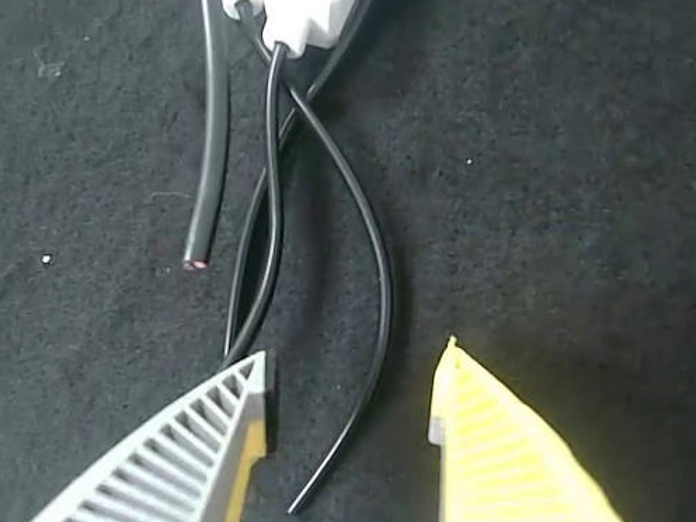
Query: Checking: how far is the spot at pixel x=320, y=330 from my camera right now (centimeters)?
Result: 14.8
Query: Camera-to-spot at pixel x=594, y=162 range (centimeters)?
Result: 14.1
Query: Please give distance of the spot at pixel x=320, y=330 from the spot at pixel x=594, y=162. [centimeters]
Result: 7.0
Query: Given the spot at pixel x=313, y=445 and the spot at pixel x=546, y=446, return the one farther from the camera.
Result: spot at pixel x=313, y=445
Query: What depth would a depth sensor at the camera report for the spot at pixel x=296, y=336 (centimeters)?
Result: 14.9
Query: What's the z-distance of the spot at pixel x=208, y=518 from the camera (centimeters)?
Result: 8.3
